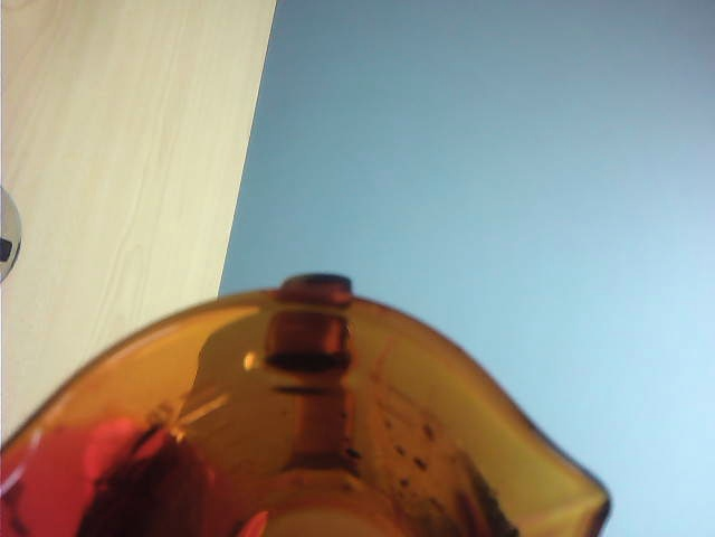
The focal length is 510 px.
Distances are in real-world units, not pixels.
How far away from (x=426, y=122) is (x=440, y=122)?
0.020m

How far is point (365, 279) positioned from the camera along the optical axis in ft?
2.159

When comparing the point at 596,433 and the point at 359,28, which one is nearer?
the point at 596,433

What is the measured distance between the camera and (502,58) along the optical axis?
70.8 centimetres

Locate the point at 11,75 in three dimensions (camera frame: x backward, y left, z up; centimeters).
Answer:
(-32.7, 22.7, 12.3)

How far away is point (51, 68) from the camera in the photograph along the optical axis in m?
0.361

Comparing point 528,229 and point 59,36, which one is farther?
point 528,229

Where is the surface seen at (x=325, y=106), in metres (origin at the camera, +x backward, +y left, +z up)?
(-0.728, 0.055, 0.229)

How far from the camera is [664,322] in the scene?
600 millimetres

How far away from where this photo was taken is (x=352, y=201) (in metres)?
0.687

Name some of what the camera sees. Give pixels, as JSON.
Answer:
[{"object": "cup", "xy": [325, 425]}]

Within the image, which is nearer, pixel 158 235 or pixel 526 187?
pixel 158 235

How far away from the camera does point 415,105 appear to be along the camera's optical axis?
0.709 metres

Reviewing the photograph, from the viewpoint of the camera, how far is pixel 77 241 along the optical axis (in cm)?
40.6

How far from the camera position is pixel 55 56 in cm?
36.2

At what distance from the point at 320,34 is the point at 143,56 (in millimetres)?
357

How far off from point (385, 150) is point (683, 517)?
21.89 inches

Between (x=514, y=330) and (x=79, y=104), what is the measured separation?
19.82 inches
